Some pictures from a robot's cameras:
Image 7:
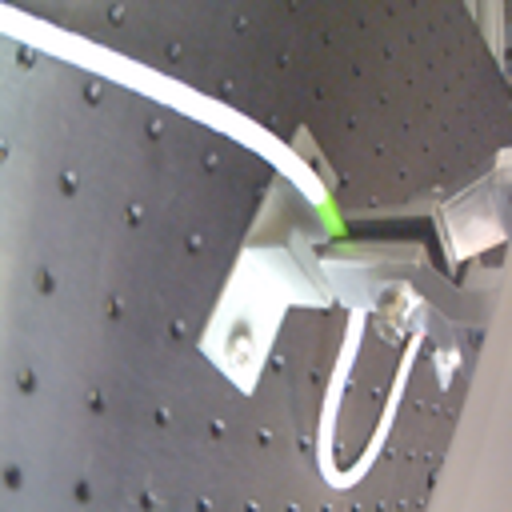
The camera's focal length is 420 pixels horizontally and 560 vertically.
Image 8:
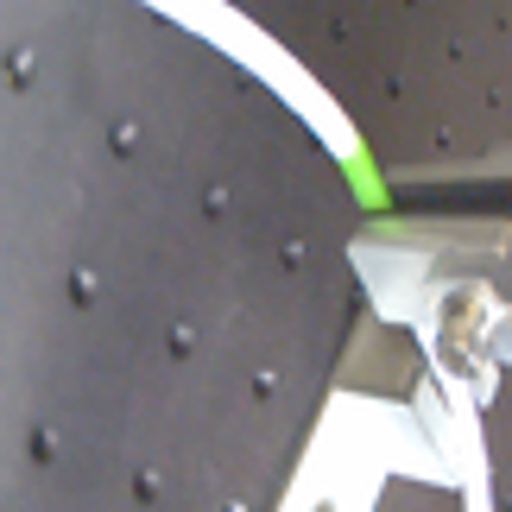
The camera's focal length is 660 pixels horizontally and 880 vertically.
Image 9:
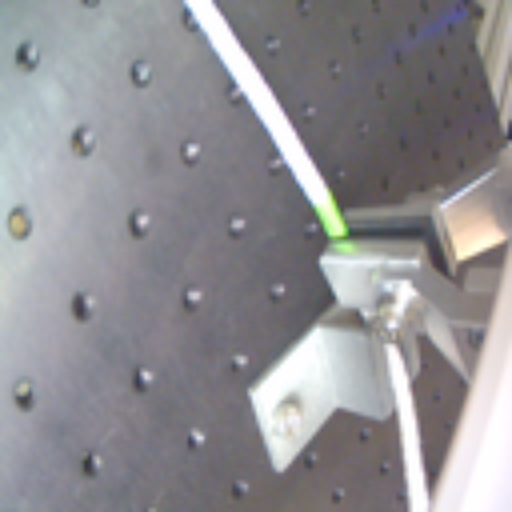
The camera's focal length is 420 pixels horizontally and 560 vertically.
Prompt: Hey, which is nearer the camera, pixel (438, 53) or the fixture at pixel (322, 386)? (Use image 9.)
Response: fixture at pixel (322, 386)

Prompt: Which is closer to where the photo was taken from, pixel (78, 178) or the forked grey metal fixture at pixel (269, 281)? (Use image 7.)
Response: pixel (78, 178)

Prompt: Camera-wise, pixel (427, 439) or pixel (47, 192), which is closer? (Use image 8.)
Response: pixel (47, 192)

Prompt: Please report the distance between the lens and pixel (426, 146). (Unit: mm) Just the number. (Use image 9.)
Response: 220

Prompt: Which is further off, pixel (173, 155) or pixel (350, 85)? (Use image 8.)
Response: pixel (350, 85)

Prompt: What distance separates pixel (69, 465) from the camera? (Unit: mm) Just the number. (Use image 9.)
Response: 107

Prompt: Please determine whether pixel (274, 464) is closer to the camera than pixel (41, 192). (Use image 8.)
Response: no

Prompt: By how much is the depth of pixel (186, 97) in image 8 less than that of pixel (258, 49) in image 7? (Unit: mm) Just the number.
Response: 31

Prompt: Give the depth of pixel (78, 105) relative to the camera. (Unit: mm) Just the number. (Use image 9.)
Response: 110

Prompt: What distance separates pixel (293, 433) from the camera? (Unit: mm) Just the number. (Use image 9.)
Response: 148

